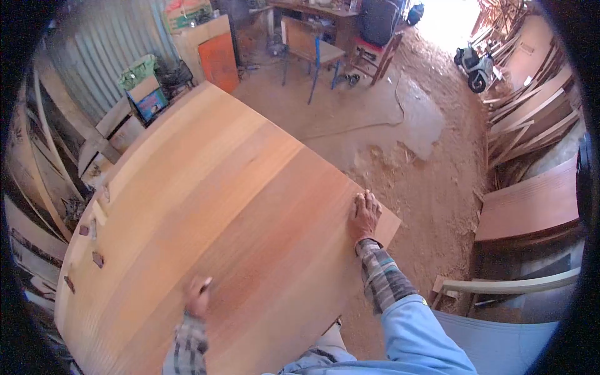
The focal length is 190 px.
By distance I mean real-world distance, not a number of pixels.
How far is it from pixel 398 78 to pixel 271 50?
1.774 m

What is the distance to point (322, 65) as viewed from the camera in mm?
1817

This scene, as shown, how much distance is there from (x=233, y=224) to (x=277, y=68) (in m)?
1.898

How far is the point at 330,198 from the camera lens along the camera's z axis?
0.608 m

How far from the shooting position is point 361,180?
60.06 inches

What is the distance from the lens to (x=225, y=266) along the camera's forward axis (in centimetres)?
49.3

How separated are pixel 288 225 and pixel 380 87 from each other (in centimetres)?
222.9

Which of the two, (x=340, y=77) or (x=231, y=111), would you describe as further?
(x=340, y=77)

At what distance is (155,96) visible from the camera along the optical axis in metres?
1.190

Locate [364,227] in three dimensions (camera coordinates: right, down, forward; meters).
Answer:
(0.196, 0.133, 0.536)

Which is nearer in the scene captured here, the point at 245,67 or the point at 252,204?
the point at 252,204

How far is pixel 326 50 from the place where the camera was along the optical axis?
1758 millimetres

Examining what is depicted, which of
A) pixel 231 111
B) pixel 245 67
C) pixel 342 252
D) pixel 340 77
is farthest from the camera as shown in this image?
pixel 340 77

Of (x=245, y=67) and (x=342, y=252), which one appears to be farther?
(x=245, y=67)

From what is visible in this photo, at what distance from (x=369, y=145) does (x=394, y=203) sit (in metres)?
0.564

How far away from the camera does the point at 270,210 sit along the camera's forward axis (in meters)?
0.582

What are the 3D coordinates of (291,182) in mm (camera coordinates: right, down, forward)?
(-21, 1, 619)

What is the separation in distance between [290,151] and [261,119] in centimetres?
18.1

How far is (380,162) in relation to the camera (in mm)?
1579

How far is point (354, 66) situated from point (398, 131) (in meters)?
1.017

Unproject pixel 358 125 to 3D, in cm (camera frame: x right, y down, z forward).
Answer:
(58.7, -55.0, 174.2)

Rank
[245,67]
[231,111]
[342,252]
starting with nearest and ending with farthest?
[342,252], [231,111], [245,67]

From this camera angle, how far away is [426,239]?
1366 mm
